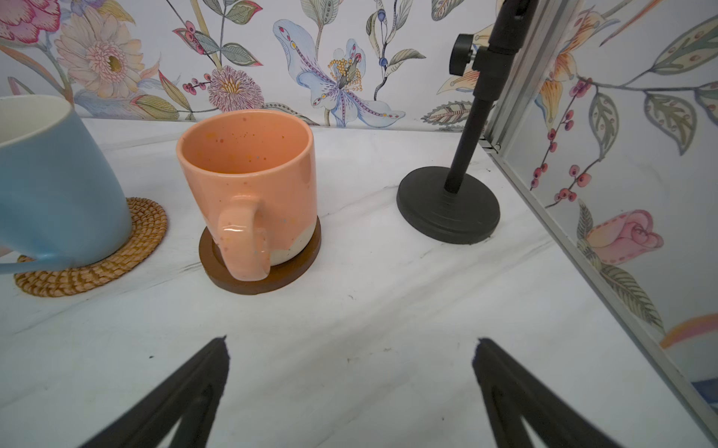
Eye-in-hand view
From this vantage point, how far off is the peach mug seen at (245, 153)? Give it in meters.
About 0.218 m

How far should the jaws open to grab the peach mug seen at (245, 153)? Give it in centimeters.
About 8.1 cm

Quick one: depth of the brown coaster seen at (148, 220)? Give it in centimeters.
About 24.6 cm

